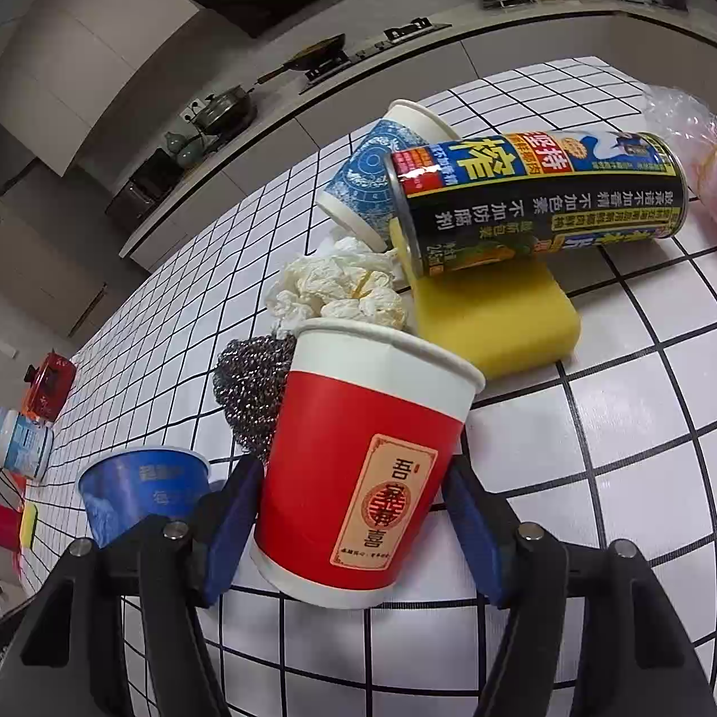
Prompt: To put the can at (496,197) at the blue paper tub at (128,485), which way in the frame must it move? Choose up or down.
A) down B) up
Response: A) down

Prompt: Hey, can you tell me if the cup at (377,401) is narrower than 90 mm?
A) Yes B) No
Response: A) Yes

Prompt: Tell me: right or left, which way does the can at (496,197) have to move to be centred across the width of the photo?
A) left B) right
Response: A) left

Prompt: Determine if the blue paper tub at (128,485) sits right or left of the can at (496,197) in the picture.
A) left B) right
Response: A) left

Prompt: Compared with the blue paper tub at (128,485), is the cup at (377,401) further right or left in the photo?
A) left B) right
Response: B) right

